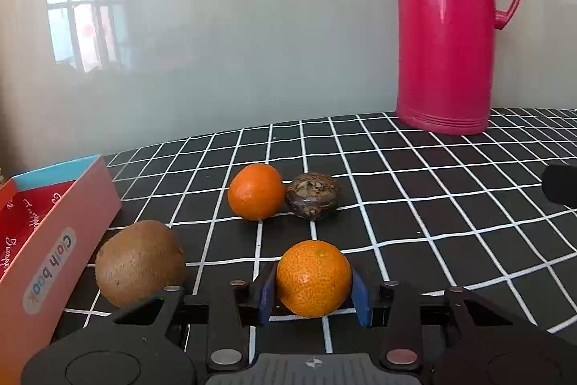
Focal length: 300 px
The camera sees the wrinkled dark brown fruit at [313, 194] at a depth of 8.6 inches.
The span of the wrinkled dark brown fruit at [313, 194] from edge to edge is 1.6 inches.
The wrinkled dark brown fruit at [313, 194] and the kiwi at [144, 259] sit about 4.9 inches from each other.
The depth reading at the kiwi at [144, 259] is 5.6 inches.
